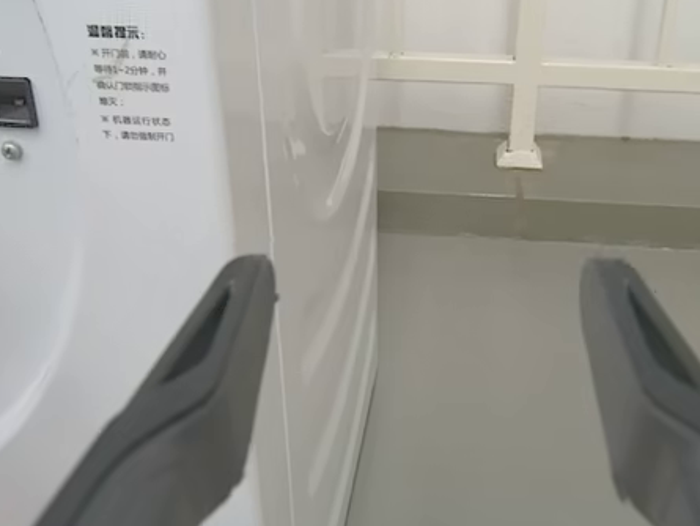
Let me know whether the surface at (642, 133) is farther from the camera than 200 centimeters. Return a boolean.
False
